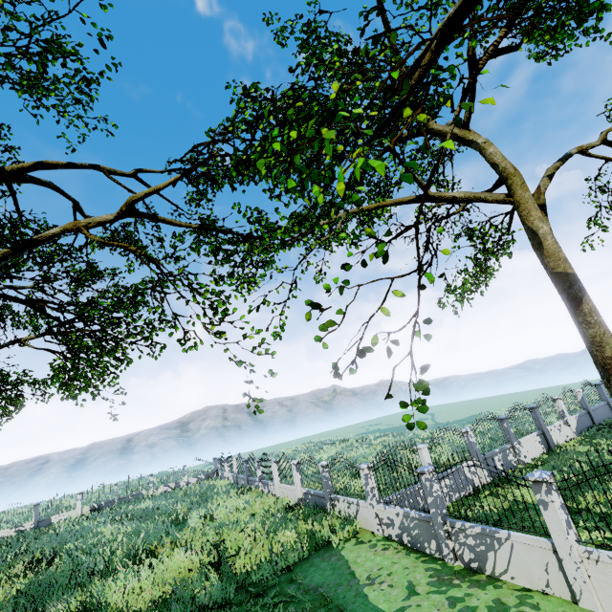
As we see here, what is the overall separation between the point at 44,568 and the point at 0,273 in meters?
13.2

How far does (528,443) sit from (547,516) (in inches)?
501

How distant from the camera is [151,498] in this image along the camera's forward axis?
27.4 metres

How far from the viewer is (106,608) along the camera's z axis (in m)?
9.38

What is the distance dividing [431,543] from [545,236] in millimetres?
12630

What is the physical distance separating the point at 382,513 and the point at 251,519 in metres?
7.93

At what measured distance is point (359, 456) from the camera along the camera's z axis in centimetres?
2656

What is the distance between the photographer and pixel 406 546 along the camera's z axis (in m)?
9.97

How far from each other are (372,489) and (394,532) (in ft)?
4.70

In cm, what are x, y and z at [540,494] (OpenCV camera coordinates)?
(503, 405, 656)

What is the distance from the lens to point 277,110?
8.59m

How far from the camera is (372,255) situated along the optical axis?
4.05 meters

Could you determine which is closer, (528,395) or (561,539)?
(561,539)

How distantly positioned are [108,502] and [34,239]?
30728 mm

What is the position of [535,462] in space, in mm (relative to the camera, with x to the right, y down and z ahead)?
(11197, 7644, 14961)

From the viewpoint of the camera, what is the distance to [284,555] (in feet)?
34.3

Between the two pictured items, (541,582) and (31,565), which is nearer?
(541,582)

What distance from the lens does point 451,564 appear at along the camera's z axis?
8.45 metres

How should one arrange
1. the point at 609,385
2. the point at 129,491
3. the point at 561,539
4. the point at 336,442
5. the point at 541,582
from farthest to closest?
the point at 336,442
the point at 129,491
the point at 609,385
the point at 541,582
the point at 561,539

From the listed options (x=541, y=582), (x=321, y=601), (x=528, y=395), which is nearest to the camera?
(x=541, y=582)

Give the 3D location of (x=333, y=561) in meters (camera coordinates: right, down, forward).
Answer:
(0.88, 8.22, 9.83)

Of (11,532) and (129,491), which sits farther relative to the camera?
(129,491)

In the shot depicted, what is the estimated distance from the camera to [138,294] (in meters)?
26.7
